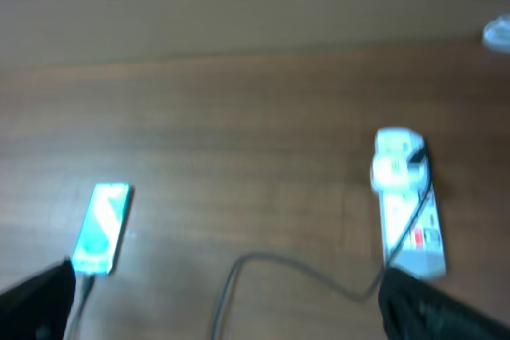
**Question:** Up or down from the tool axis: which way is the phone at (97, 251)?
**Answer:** down

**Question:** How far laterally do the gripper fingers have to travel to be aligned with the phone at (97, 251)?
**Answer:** left 201mm

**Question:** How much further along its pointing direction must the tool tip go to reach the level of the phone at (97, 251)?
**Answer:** 309mm

